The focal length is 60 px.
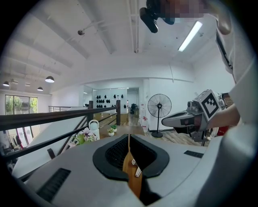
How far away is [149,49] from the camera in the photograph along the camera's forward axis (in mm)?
2059

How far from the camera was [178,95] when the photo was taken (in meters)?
2.198

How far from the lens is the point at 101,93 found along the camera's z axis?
449.8 centimetres

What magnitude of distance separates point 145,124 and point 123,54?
3313mm

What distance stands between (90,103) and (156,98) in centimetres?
285.7

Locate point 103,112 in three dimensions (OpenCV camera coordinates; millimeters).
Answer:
(-1801, 620, 4032)

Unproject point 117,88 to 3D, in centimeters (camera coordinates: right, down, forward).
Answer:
(-83.8, -110.7, 438.9)

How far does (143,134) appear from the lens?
2.263ft

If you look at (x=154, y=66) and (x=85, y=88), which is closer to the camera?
(x=154, y=66)

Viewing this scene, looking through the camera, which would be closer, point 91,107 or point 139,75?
point 139,75

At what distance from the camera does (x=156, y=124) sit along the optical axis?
2.293 metres

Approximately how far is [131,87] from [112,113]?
7.452 feet

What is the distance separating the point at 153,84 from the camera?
90.10 inches

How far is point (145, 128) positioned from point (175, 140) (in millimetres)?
1225

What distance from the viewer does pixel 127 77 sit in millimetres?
2353

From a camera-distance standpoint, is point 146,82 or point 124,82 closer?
point 146,82

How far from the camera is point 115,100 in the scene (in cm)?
440.4

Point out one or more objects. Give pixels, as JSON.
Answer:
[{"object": "clip", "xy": [138, 173]}]
